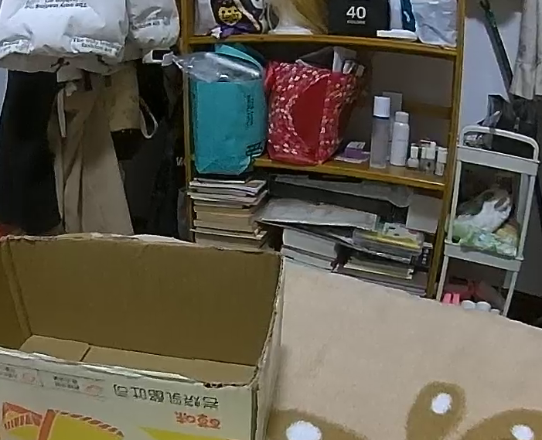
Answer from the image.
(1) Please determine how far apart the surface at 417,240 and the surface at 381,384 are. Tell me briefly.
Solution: The estimated distance from the surface at 381,384 to the surface at 417,240 is 85.5 centimeters.
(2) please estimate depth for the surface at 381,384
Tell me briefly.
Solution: The z-distance from the camera to the surface at 381,384 is 38.6 centimeters.
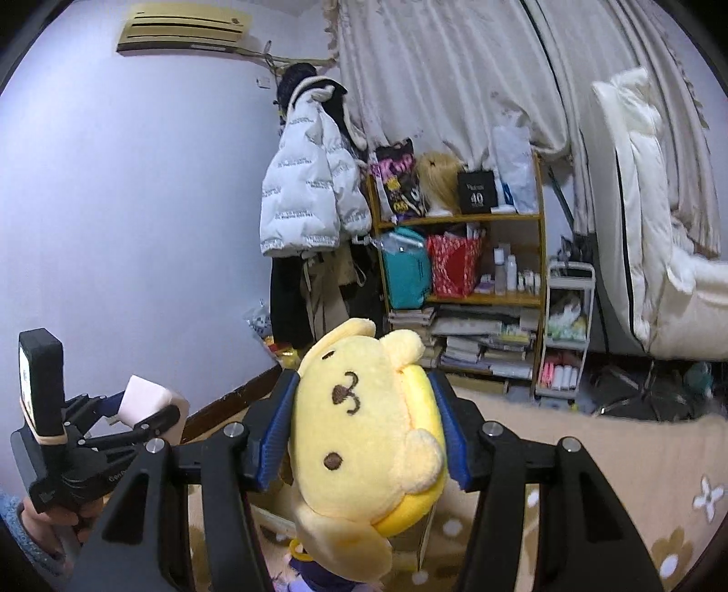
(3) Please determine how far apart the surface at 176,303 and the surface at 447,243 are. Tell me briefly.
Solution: The estimated distance from the surface at 447,243 to the surface at 176,303 is 118.0 centimeters.
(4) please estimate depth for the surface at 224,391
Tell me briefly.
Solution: The z-distance from the camera to the surface at 224,391 is 125.8 centimeters.
